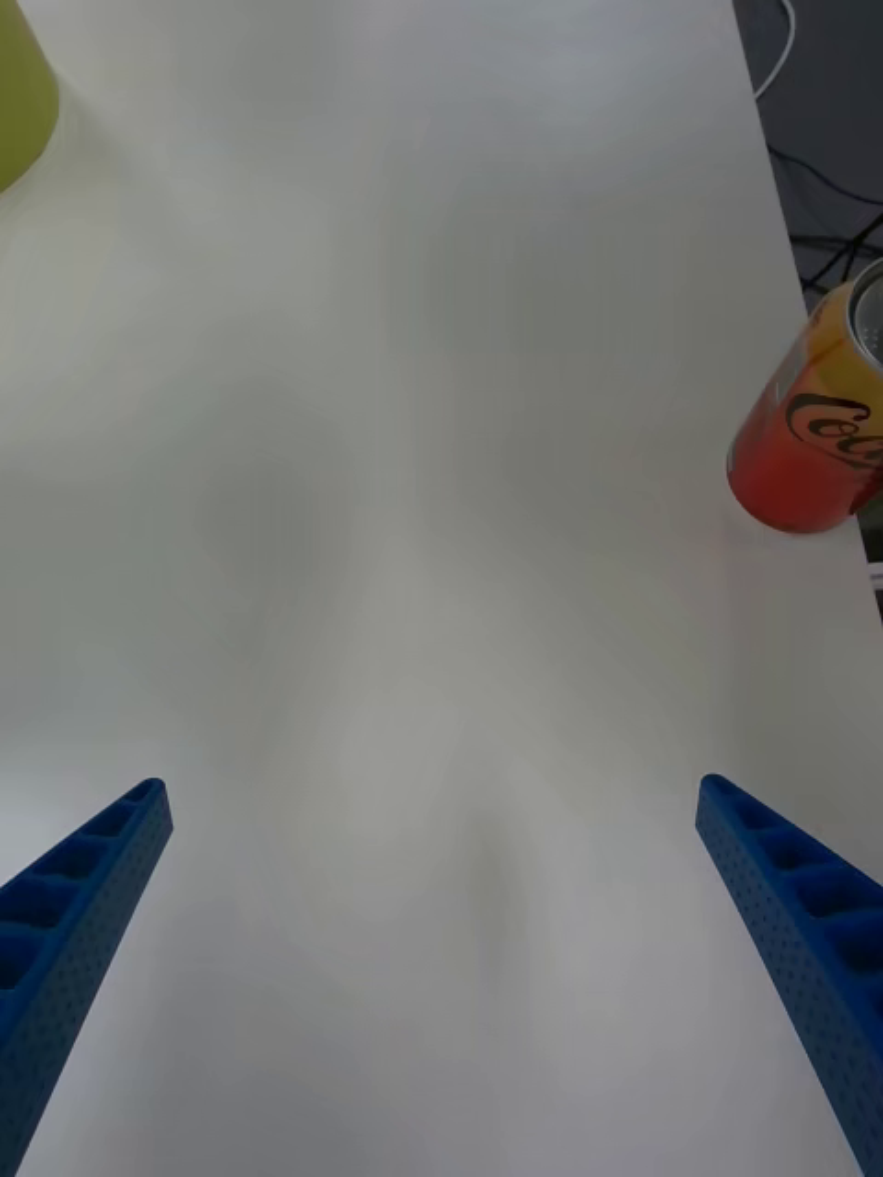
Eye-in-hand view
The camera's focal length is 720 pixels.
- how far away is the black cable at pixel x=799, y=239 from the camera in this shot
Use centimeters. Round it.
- The camera is 127 cm from the black cable at pixel x=799, y=239.
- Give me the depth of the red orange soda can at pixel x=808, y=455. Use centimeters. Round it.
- The red orange soda can at pixel x=808, y=455 sits about 28 cm away.
